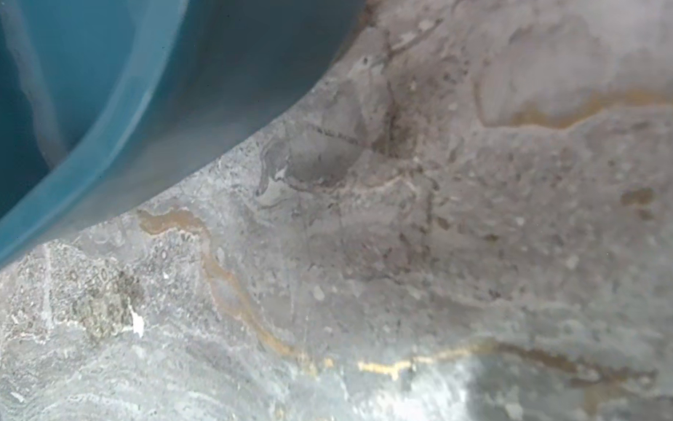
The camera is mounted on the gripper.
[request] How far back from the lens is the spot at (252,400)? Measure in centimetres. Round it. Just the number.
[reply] 15
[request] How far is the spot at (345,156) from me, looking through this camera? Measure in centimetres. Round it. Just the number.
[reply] 12
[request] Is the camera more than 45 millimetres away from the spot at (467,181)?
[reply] yes
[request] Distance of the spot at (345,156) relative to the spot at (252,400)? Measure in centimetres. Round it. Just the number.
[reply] 7
